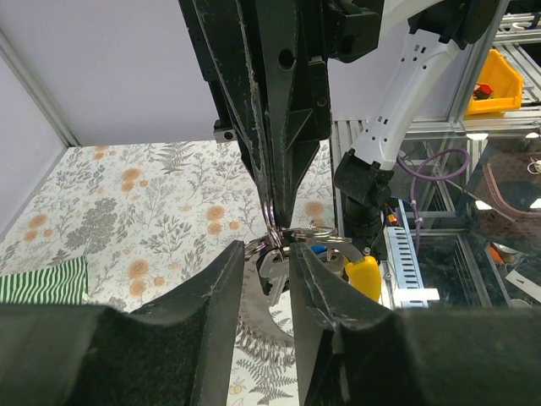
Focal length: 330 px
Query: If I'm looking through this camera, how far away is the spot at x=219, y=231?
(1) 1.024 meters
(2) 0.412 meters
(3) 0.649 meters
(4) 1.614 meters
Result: 3
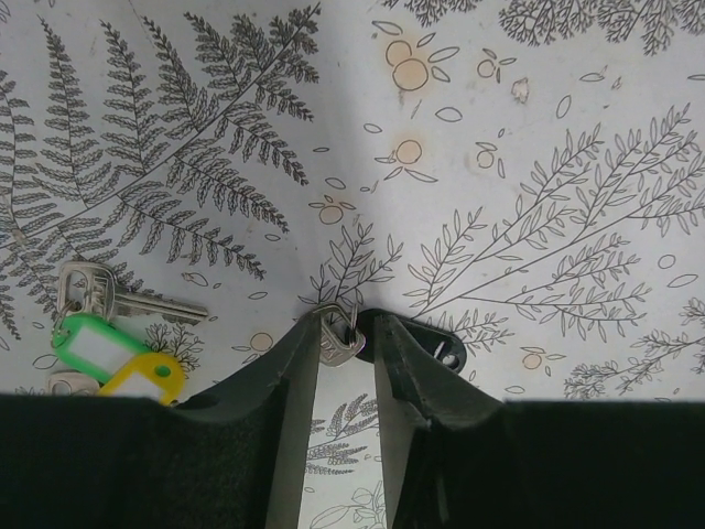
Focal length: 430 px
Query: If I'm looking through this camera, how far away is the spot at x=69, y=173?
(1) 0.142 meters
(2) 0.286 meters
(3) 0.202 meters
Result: 1
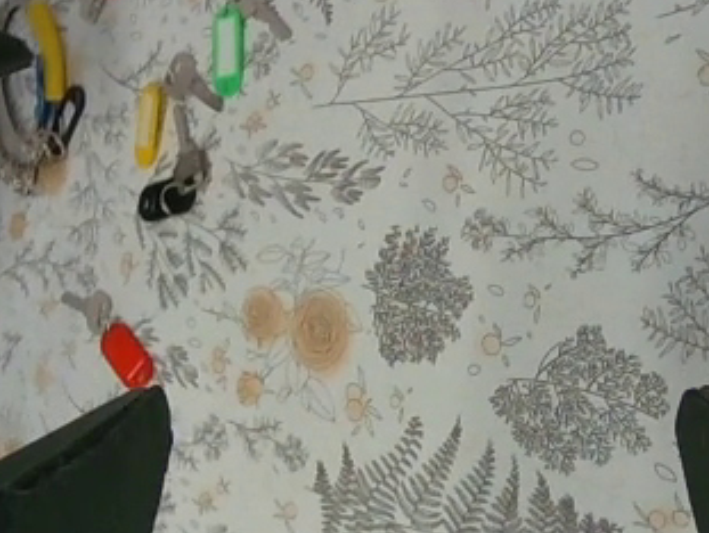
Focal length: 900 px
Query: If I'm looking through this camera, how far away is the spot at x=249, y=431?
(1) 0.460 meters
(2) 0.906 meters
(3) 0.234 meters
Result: 1
